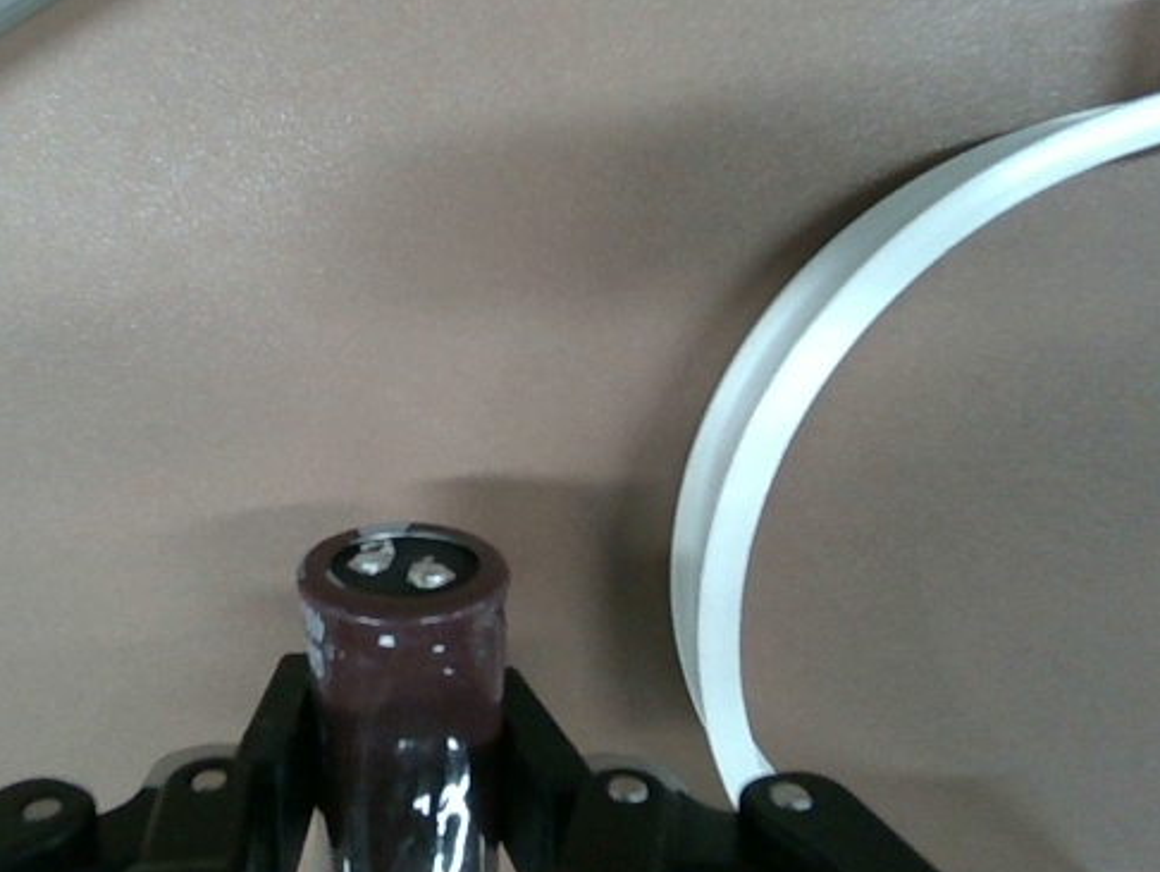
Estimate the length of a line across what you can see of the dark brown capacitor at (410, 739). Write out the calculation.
Actual size ≈ 2.6 cm
Edge pixels: (321, 739), (497, 739)
Apparent size = 497 - 321 = 176 px
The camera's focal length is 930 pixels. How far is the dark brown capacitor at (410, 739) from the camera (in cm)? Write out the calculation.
Distance from the camera = focal length · actual size / apparent size = 930 · 2.6 / 176 = 13.7 cm
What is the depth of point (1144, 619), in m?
0.172
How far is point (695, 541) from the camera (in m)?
0.155
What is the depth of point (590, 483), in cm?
17.1
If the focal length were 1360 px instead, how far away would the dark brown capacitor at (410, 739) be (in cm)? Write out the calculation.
Distance from the camera = focal length · actual size / apparent size = 1360 · 2.6 / 176 = 20.1 cm
